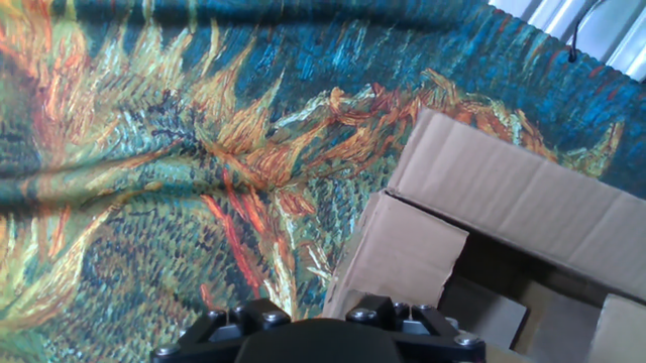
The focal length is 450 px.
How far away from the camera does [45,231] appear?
418mm

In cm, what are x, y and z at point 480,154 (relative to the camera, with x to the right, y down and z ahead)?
(8.9, 0.1, 24.5)

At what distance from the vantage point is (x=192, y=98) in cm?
41.8

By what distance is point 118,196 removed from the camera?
40.2 cm

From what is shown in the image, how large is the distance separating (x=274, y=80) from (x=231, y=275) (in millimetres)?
188

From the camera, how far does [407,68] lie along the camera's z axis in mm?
408

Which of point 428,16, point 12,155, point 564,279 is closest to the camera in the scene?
point 564,279

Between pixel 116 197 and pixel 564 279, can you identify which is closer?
pixel 564 279

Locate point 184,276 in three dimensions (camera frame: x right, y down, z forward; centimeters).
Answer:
(-12.8, 11.6, 40.4)

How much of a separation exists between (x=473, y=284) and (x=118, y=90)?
35.9 cm

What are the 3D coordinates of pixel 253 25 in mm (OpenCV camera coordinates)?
(-63, -118, 413)

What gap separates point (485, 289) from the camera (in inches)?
12.90

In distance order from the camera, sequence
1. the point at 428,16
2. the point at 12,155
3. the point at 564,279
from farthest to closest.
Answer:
the point at 12,155 > the point at 428,16 > the point at 564,279

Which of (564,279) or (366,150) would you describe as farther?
(366,150)

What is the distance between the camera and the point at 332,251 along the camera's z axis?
0.401m

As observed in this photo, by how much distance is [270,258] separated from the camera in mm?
401

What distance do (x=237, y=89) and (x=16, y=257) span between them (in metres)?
0.269

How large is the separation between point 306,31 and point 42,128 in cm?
27.0

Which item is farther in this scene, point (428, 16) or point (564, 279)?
point (428, 16)

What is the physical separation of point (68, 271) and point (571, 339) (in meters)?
0.437

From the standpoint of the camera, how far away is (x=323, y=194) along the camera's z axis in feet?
1.330

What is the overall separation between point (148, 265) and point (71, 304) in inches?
3.35

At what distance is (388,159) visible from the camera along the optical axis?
402 mm
